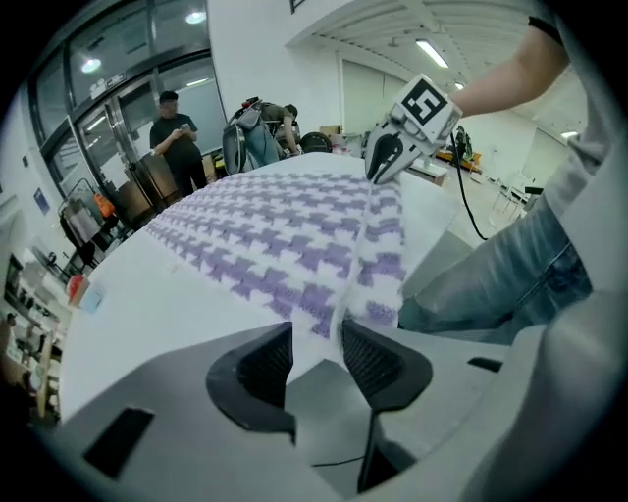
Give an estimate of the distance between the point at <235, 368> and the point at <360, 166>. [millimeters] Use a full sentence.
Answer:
The point at <235, 368> and the point at <360, 166> sit about 475 mm from each other.
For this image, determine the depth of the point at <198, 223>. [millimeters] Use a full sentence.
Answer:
The depth of the point at <198, 223> is 258 mm.
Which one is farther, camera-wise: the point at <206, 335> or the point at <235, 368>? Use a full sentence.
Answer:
Of the pair the point at <206, 335> and the point at <235, 368>, the one farther out is the point at <206, 335>.
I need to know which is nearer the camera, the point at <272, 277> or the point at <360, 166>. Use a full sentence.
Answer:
Depth-wise, of the point at <272, 277> and the point at <360, 166>, the nearer is the point at <272, 277>.
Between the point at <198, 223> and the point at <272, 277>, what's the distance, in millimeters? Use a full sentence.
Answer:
The vector from the point at <198, 223> to the point at <272, 277> has a length of 239 mm.
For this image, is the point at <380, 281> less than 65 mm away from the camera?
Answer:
no
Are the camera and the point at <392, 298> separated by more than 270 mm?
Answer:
no
